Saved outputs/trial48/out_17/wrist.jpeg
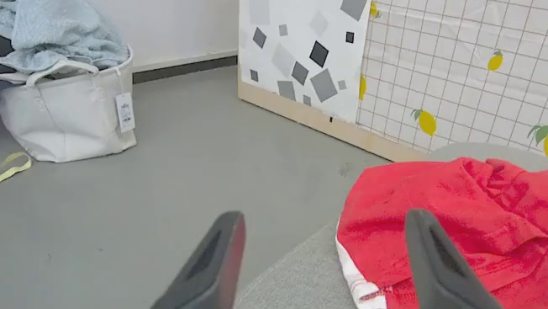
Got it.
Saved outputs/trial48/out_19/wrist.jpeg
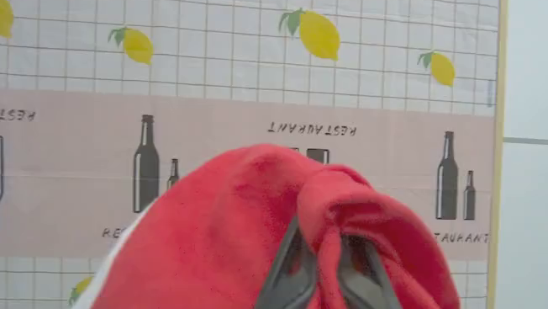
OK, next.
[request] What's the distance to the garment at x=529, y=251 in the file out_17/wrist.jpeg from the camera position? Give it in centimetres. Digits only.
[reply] 28.7
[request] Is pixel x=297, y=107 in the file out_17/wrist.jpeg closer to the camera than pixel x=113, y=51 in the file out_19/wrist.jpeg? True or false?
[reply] false
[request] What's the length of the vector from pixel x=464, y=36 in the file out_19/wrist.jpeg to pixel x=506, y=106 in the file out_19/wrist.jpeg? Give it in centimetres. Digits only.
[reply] 21.7
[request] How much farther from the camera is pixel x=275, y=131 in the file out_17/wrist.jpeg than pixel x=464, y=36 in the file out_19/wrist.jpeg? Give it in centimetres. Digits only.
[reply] 63.1
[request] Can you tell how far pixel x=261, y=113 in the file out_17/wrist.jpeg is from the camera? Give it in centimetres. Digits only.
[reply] 160.2
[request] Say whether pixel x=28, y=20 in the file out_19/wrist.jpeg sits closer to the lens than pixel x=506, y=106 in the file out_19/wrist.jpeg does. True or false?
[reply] true
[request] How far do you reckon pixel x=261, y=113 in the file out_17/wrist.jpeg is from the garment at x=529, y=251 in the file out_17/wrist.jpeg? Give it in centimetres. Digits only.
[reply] 135.5
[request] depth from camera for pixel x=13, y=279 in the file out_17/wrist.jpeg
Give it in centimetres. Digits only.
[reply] 81.6
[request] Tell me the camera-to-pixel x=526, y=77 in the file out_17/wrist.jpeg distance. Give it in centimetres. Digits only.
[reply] 93.1
